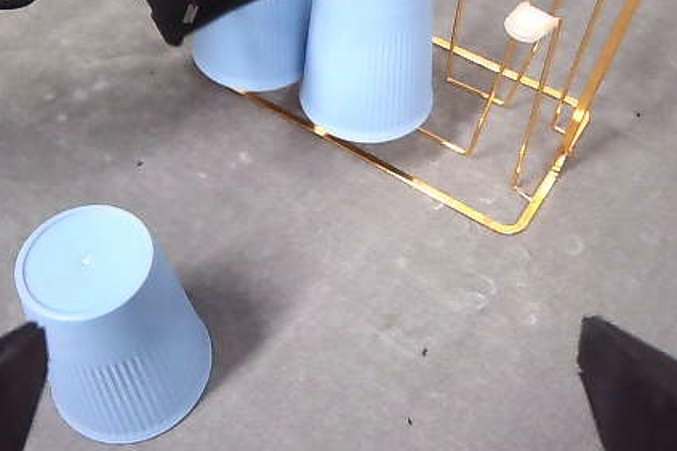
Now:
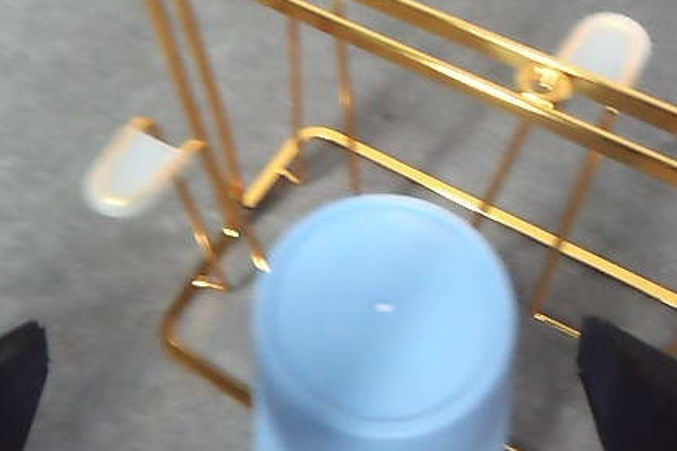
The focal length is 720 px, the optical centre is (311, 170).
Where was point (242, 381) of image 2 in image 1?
[276, 102]
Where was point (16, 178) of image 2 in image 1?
[134, 1]
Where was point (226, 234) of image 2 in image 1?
hidden
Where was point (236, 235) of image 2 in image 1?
hidden
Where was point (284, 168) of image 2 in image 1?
hidden
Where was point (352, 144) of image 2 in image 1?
out of view
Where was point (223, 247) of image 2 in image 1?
hidden
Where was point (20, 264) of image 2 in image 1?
[138, 42]
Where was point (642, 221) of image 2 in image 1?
[514, 45]
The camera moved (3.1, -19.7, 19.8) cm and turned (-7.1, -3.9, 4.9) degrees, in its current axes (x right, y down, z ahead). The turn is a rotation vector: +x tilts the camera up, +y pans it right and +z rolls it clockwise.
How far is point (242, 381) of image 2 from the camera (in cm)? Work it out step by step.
Match in image 1: (276, 102)
Lens distortion: small
Corrected for the turn = (276, 102) rotated by (7.1, 3.9, -4.9) degrees = (315, 12)
Disparity in y = 12 - 381 = -369 px
Pixels from centre = 12 - 170 = -158 px
Depth = (focal length * move down - pixels from centre * move ahead) / disparity = (720 * (-19.7) - (-158) * 19.8) / (-369) = (-14184 - (-3128.4)) / (-369) = -11055.6 / (-369) = 30.0 cm
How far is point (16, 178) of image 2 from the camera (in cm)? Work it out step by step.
Match in image 1: (134, 1)
Lens distortion: small
Corrected for the turn = (134, 1) rotated by (7.1, 3.9, -4.9) degrees = (162, -79)
Disparity in y = -79 - 178 = -257 px
Pixels from centre = -79 - 170 = -249 px
Depth = (focal length * move down - pixels from centre * move ahead) / disparity = (720 * (-19.7) - (-249) * 19.8) / (-257) = (-14184 - (-4930.2)) / (-257) = -9253.8 / (-257) = 36.0 cm
